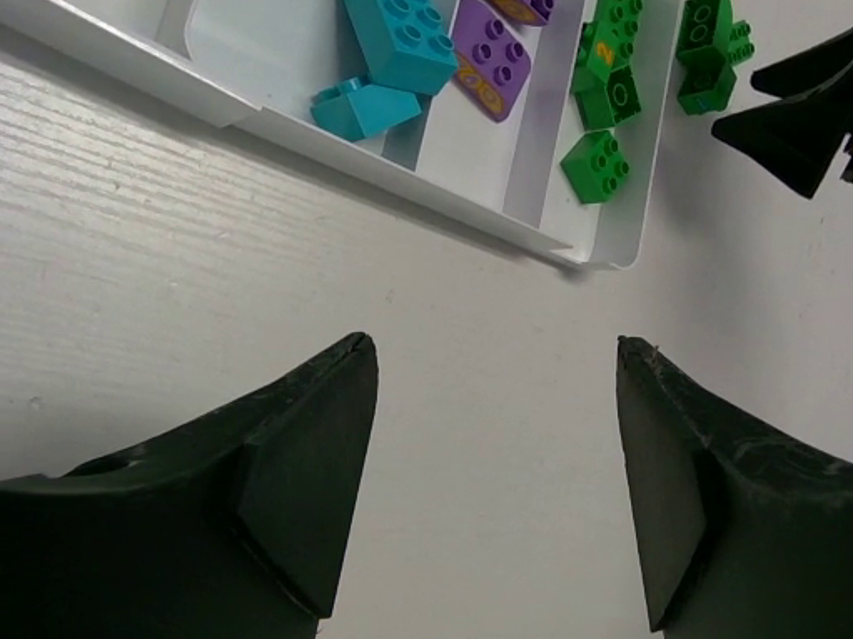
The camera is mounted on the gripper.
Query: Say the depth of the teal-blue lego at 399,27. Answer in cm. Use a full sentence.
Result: From where the picture was taken, the teal-blue lego at 399,27 is about 25.7 cm away.
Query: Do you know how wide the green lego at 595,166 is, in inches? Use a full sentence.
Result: The width of the green lego at 595,166 is 1.5 in.
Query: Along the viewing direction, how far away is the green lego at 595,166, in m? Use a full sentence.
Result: In this image, the depth of the green lego at 595,166 is roughly 0.381 m.
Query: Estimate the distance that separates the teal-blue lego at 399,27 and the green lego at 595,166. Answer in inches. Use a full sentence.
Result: The real-world distance between the teal-blue lego at 399,27 and the green lego at 595,166 is approximately 6.2 in.
